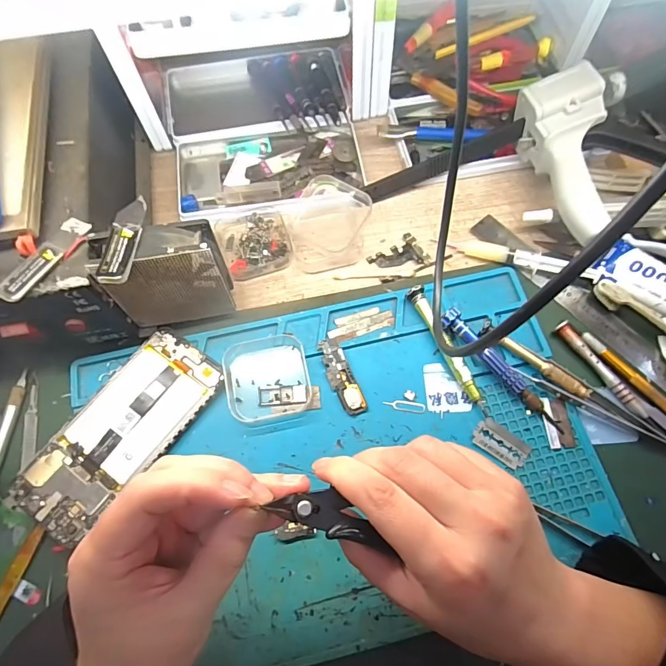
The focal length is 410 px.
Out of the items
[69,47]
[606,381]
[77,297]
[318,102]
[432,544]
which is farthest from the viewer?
[318,102]

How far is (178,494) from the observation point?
0.166 metres

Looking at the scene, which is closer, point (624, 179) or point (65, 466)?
point (65, 466)

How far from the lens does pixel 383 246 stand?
38.9 centimetres

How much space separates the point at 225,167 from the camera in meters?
0.434

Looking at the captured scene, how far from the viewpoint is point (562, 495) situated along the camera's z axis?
11.14 inches

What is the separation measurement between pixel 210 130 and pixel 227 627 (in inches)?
17.09

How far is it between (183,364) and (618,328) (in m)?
0.361

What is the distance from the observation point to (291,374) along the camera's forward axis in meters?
0.326

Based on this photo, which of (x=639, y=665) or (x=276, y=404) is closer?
(x=639, y=665)

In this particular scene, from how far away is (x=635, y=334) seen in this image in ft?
1.116

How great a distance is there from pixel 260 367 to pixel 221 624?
0.182 metres

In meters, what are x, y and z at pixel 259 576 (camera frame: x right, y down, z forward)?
(-0.050, 0.167, 0.265)

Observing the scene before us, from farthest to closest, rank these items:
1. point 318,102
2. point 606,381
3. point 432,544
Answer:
point 318,102
point 606,381
point 432,544

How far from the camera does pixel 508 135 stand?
387mm

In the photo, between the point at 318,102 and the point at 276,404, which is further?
the point at 318,102

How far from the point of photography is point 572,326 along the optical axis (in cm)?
34.0

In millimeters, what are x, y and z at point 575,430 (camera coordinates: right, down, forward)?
(185, 76, 303)

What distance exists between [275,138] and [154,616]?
1.385 ft

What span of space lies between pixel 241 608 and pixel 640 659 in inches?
8.93

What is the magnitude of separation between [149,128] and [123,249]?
0.655 feet

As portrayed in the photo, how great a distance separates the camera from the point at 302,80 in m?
0.458

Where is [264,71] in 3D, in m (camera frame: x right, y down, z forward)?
(-0.074, -0.280, 0.480)
